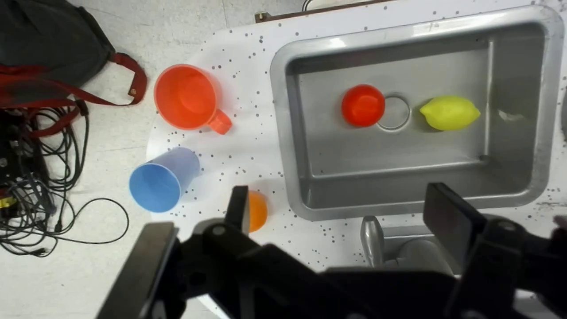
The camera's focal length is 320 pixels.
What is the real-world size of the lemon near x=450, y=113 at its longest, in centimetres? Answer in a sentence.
The estimate for the length of the lemon near x=450, y=113 is 5.7cm.
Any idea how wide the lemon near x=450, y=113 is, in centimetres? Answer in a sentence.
The lemon near x=450, y=113 is approximately 3.5cm in width.
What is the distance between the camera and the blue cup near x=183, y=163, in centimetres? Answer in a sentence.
From the viewpoint of this photo, the blue cup near x=183, y=163 is 31.4cm away.
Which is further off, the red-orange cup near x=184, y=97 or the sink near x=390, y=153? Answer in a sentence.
When the red-orange cup near x=184, y=97 and the sink near x=390, y=153 are compared by camera distance, the farther is the sink.
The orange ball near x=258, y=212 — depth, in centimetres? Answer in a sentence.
The depth of the orange ball near x=258, y=212 is 32.7cm.
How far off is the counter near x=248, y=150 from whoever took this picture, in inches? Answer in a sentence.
The camera is separated from the counter near x=248, y=150 by 13.4in.
